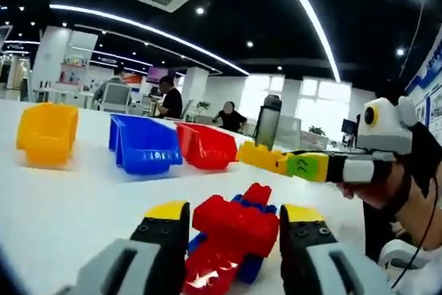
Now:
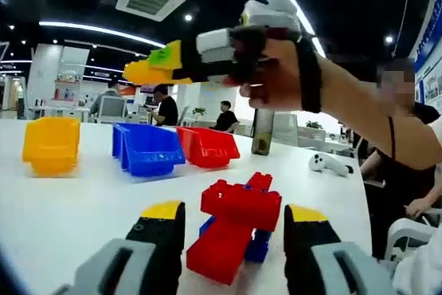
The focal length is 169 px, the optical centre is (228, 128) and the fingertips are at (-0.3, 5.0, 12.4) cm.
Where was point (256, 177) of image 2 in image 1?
[255, 188]
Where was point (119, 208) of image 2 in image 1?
[110, 208]
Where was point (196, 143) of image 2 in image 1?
[195, 142]
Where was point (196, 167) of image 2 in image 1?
[193, 168]
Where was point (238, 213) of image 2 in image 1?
[232, 233]
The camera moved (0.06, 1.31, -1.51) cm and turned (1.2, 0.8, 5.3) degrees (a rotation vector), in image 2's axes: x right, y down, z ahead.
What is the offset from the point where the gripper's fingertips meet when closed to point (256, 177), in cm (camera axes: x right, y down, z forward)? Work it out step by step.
Same point in image 1: (255, 188)
Lens distortion: too large to triangulate
Depth by eye ≈ 20.7 cm
Right of the camera ≈ 3.6 cm
Down from the camera ≈ 6.2 cm
From the fingertips = (right, down, depth) - fingertips = (3.6, 6.2, 20.7) - (-0.3, 5.0, 12.4) = (3.9, 1.2, 8.3) cm
Between the fingers? no
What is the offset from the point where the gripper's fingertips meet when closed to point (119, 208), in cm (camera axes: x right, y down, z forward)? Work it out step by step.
Same point in image 1: (110, 208)
Lens distortion: too large to triangulate
Depth by eye ≈ 15.6 cm
Right of the camera ≈ -13.2 cm
Down from the camera ≈ 9.6 cm
From the fingertips = (right, down, depth) - fingertips = (-13.2, 9.6, 15.6) - (-0.3, 5.0, 12.4) = (-12.9, 4.6, 3.2) cm
Between the fingers? no
